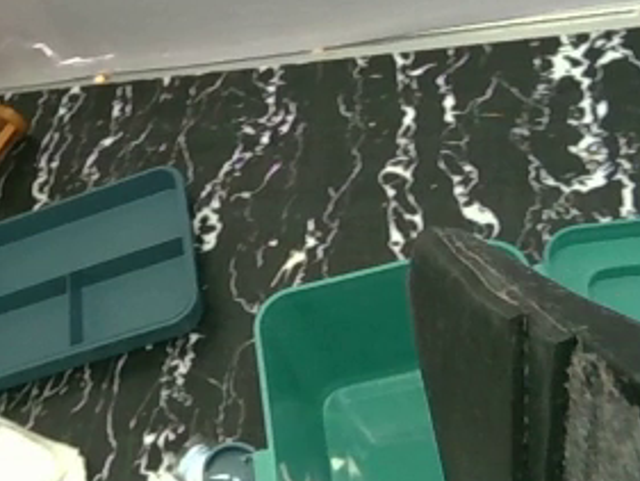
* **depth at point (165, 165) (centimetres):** 79.1
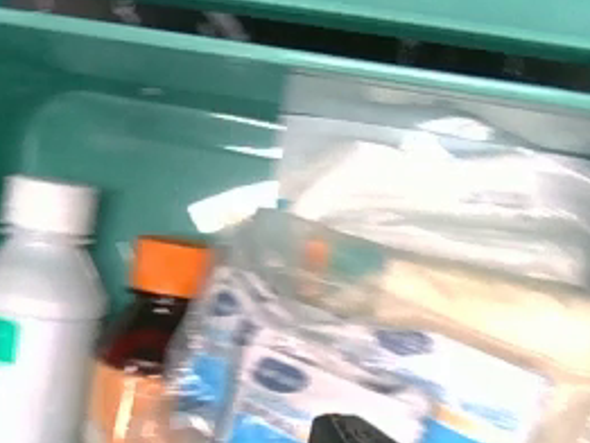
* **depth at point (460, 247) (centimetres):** 26.1
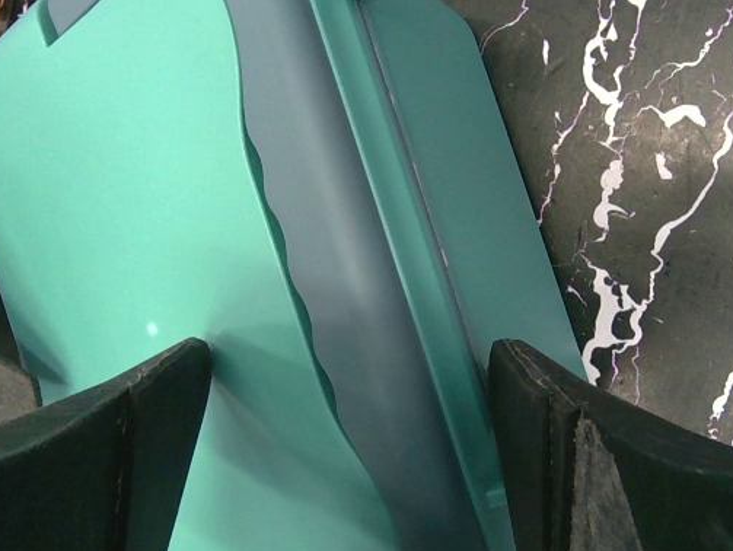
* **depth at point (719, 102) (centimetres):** 21.4
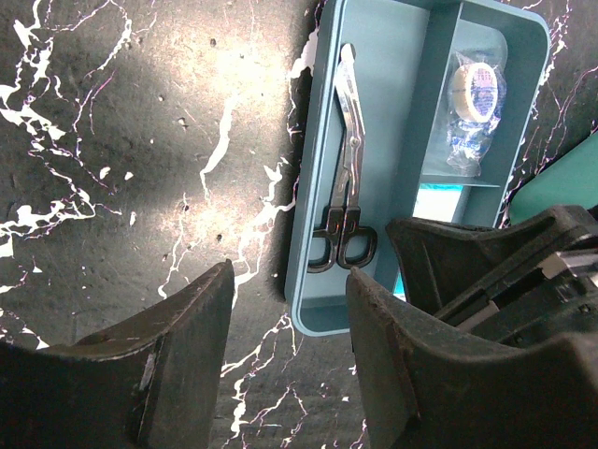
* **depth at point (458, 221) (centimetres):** 29.4
